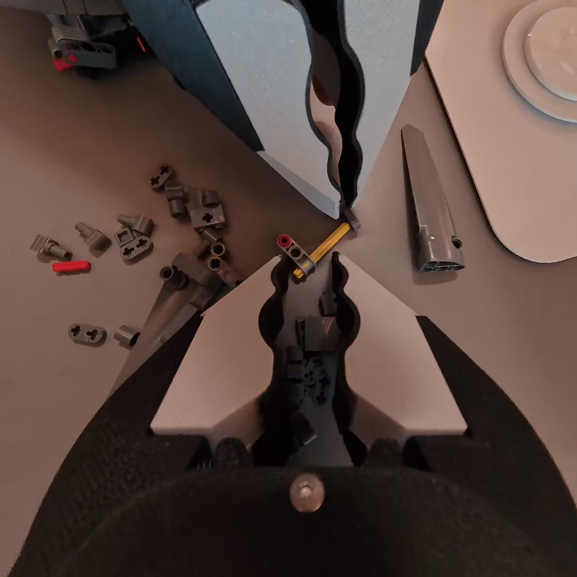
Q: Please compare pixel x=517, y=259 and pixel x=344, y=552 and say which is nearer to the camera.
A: pixel x=344, y=552
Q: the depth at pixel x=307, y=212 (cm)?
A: 16.1 cm
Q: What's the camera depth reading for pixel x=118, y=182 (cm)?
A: 16.4 cm
